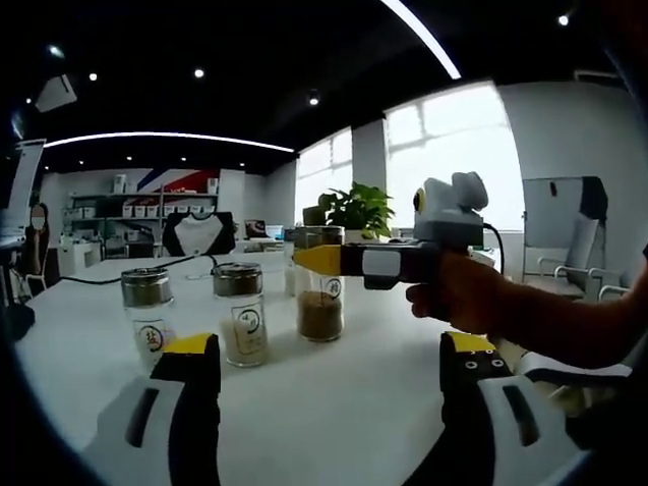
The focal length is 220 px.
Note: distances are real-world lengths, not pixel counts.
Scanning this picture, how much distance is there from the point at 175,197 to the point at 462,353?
17.324ft

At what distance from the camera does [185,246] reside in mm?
1049

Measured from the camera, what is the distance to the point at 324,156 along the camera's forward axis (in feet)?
12.31

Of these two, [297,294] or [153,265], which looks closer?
[297,294]

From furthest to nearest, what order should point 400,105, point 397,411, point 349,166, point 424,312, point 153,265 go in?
point 349,166, point 400,105, point 153,265, point 424,312, point 397,411

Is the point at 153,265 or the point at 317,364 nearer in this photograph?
the point at 317,364

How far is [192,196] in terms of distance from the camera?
418.0 centimetres

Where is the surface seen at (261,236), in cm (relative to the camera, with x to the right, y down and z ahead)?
(-98.9, -9.7, 331.4)

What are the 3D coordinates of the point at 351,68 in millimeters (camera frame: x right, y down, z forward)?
(320, -2184, 2014)

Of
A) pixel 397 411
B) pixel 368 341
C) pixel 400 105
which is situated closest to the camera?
pixel 397 411

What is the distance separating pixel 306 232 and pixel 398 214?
8.558ft

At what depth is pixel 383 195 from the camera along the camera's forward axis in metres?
0.97

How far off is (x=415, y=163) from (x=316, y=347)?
8.771ft

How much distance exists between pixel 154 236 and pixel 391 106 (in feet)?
16.70

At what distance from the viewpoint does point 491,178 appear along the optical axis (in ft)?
5.36

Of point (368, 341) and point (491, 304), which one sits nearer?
point (491, 304)

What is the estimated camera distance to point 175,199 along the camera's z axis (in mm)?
3920

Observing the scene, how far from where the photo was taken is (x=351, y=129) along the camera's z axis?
3.11 metres

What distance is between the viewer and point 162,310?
11.6 cm

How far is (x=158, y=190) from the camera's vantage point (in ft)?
12.23

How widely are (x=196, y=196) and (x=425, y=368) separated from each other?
17.152 ft

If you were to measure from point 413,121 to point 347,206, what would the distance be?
2.19 m

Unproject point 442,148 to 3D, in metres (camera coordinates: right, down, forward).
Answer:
(1.373, -1.114, 2.055)
